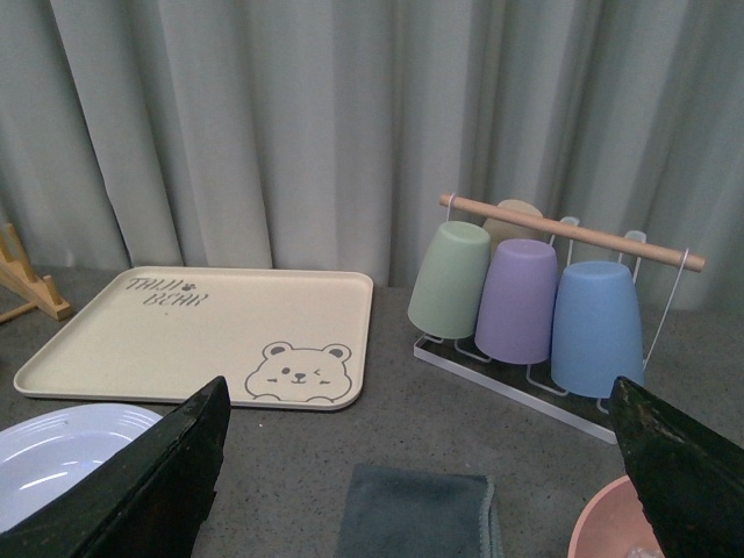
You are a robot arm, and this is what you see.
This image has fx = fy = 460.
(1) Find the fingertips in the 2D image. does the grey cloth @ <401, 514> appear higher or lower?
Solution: In the 2D image, the grey cloth @ <401, 514> appears lower than the fingertips.
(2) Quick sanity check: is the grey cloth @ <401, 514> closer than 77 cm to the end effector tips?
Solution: Yes
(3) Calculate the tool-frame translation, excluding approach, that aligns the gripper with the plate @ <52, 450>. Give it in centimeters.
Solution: Move 29.2 cm left and 26.1 cm down.
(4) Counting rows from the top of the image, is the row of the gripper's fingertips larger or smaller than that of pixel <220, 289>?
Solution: The row number is larger for the gripper's fingertips.
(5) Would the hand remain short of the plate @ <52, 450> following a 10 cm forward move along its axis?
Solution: Yes
